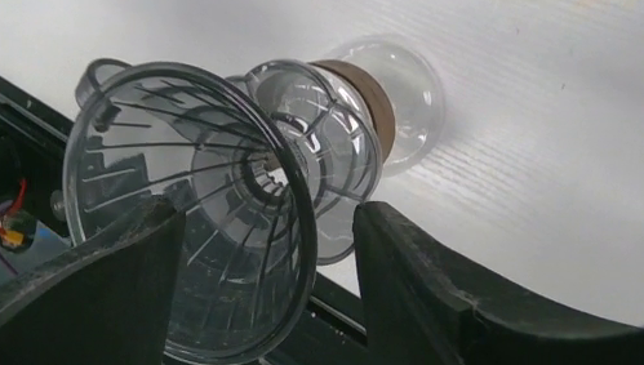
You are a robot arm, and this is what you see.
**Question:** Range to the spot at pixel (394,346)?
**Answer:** 11.0 cm

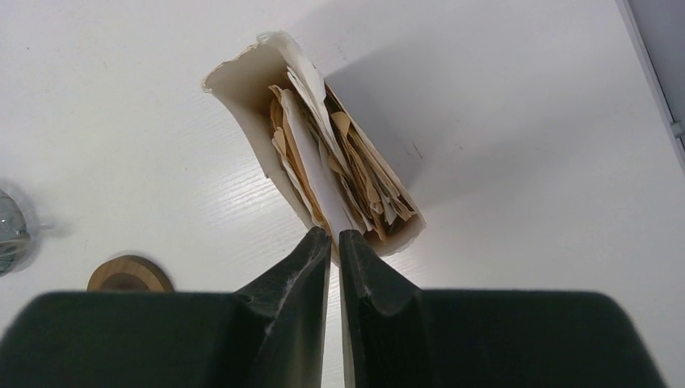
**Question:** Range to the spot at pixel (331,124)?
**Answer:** 19.5 cm

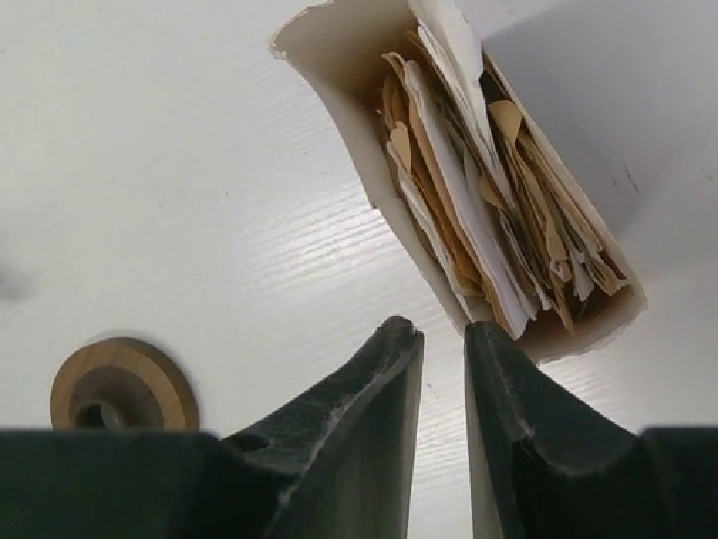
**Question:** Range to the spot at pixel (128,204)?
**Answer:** 39.8 cm

